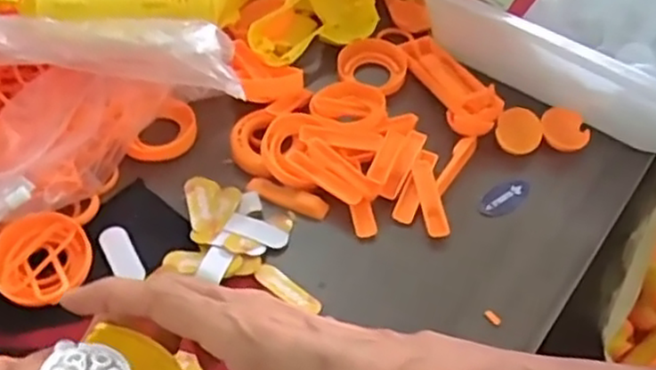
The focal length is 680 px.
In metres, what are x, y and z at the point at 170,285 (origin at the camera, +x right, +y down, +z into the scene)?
(-0.068, 0.043, 0.301)

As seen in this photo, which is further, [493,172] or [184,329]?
[493,172]

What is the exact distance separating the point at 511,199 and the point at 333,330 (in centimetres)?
22.7

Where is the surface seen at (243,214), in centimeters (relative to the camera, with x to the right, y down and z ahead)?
(-5.8, 2.0, 47.4)

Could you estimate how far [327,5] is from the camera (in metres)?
0.59

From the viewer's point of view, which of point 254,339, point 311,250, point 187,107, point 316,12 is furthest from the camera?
point 316,12

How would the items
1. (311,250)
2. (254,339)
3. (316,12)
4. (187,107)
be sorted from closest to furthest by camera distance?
(254,339)
(311,250)
(187,107)
(316,12)

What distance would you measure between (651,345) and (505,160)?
0.49 m

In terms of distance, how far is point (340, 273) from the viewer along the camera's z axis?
1.479ft

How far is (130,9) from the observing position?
46.5 centimetres

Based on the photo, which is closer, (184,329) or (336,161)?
(184,329)

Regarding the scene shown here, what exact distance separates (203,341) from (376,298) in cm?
16.9

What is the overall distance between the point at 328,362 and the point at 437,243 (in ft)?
0.61

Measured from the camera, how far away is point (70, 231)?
44.9cm

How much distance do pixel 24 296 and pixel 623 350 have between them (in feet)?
2.35

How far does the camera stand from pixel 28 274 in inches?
17.31

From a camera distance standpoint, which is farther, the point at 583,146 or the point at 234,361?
the point at 583,146

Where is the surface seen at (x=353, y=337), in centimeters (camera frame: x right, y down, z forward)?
(1.2, 6.9, 31.4)

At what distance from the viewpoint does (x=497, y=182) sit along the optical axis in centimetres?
49.8

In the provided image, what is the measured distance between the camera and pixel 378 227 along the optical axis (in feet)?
1.54

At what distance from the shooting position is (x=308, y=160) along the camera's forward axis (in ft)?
1.59

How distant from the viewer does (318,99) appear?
0.52 meters

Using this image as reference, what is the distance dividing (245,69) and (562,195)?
0.27m
